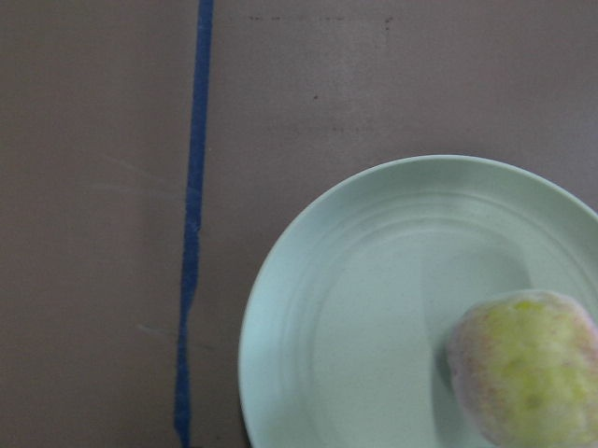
**Question:** Which is nearest the camera out of the spot at 486,376 and the spot at 397,418?
A: the spot at 397,418
B: the spot at 486,376
**Answer:** B

**Question:** distance the spot at 437,72 and the spot at 308,24
A: 14 millimeters
B: 26 millimeters
C: 49 millimeters
D: 92 millimeters
**Answer:** D

**Question:** With the spot at 81,381 as zero, what's the depth of the spot at 308,24?
A: 81 millimeters
B: 19 millimeters
C: 9 millimeters
D: 40 millimeters
**Answer:** D

**Question:** What's the distance to the spot at 92,410 from the camera position?
A: 251 millimeters
B: 399 millimeters
C: 635 millimeters
D: 158 millimeters
**Answer:** A

